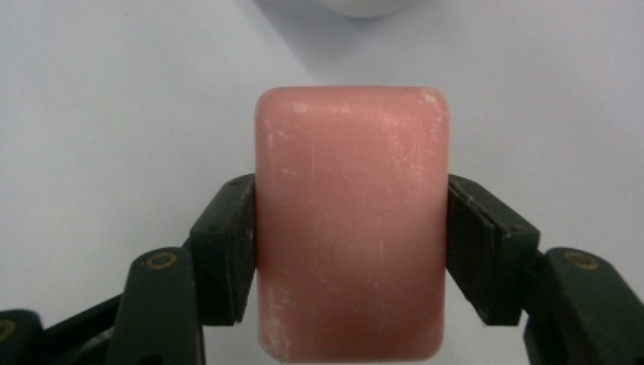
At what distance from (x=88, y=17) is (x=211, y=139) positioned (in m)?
0.094

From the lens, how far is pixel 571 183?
159 millimetres

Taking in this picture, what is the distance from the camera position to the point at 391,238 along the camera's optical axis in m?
0.072

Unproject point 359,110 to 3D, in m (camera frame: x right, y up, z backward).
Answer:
(0.008, 0.015, -0.070)

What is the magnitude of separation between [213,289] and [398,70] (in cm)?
14.0

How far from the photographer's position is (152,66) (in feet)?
0.558

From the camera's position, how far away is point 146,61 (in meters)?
0.170

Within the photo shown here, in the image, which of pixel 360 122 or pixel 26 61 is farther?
pixel 26 61

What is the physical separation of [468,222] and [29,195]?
0.206 metres

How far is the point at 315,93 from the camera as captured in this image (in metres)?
0.072

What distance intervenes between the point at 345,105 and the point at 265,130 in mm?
18

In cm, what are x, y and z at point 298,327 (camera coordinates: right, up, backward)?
(-0.5, -3.2, -7.3)

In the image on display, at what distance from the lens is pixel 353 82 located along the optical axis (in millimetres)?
166

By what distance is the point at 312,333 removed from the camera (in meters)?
0.073

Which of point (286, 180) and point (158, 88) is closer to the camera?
point (286, 180)

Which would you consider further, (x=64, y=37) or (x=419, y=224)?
(x=64, y=37)

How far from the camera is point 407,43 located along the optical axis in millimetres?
166

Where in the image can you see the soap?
[350,221]
